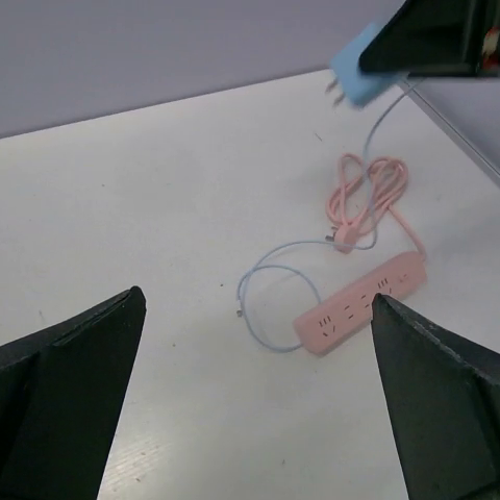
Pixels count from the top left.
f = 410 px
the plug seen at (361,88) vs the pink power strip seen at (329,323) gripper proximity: the plug
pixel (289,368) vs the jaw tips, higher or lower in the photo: lower
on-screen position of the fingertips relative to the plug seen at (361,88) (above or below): below
